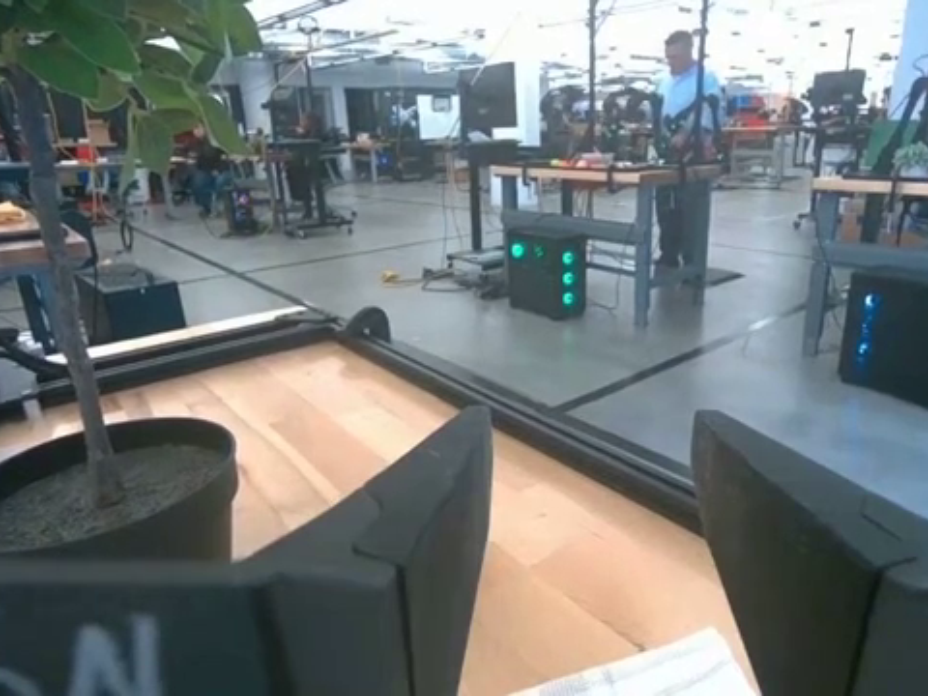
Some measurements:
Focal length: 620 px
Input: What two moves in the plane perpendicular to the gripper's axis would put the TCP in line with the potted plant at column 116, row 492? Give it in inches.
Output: The gripper should go 8.8 in left and 4.9 in down.
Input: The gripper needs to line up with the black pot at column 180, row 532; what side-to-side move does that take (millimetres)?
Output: I'd say 179 mm left.
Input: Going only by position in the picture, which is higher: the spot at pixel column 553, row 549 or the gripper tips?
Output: In the picture, the gripper tips appear higher than the spot at pixel column 553, row 549.
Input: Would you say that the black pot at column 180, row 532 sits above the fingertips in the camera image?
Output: No.
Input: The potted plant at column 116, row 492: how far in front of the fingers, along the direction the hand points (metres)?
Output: Roughly 0.172 m ahead of the tips.
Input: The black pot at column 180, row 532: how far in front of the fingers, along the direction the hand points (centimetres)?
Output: 14.8 cm more.
